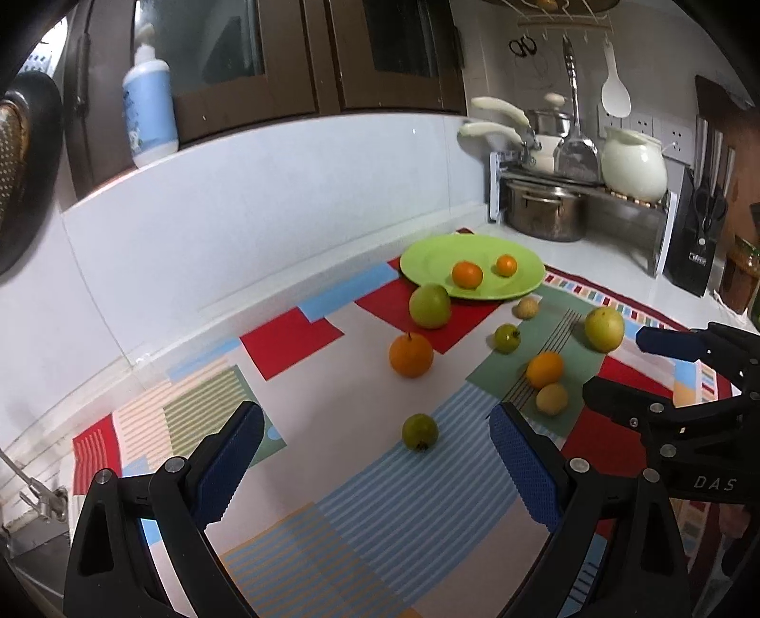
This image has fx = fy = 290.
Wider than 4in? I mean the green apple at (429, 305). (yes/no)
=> No.
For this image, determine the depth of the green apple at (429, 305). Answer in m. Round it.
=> From the viewpoint of this photo, the green apple at (429, 305) is 0.30m away.
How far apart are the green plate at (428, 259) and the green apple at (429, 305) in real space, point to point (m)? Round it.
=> The estimated distance from the green apple at (429, 305) to the green plate at (428, 259) is 0.17m.
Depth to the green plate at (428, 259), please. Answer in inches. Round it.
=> The distance from the camera to the green plate at (428, 259) is 18in.
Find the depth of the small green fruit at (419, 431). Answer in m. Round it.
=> Measured from the camera, the small green fruit at (419, 431) is 0.20m away.
